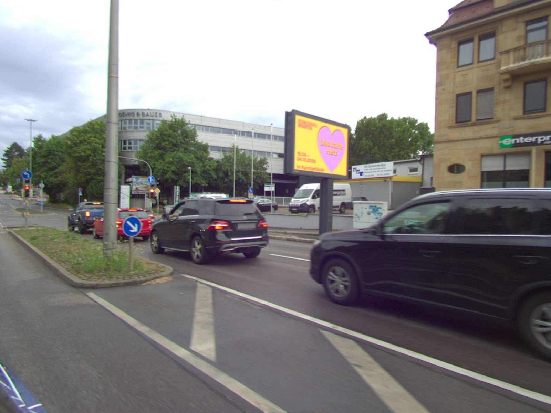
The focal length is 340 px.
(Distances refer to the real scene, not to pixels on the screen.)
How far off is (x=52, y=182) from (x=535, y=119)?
78702 millimetres

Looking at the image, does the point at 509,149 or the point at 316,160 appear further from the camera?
the point at 509,149

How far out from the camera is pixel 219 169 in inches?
2441

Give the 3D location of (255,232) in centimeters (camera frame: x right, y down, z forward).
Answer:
(-55, 67, 912)

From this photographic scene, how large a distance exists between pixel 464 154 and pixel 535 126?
3525mm

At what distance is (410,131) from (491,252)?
217 ft

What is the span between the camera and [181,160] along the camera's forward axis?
5406 centimetres

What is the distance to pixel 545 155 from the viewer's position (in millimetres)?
17511

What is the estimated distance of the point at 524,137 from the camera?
678 inches

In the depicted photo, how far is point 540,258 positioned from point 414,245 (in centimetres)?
122

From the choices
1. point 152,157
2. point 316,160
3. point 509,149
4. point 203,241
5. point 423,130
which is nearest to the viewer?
point 203,241

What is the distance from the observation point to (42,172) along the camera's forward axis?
239ft

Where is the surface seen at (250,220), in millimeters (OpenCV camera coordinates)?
(-661, 357, 9023)

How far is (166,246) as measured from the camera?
10.3 metres

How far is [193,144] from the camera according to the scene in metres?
60.0

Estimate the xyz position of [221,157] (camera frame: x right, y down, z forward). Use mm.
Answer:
(-10391, -9138, 66521)

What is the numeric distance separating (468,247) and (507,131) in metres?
18.6

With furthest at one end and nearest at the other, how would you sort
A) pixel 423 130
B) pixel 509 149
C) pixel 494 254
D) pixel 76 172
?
pixel 423 130, pixel 76 172, pixel 509 149, pixel 494 254

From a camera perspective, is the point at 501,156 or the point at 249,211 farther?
the point at 501,156

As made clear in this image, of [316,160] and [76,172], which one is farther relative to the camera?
[76,172]

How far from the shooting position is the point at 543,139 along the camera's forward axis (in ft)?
54.9

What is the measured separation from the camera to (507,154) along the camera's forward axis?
735 inches

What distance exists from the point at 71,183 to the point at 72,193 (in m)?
3.30
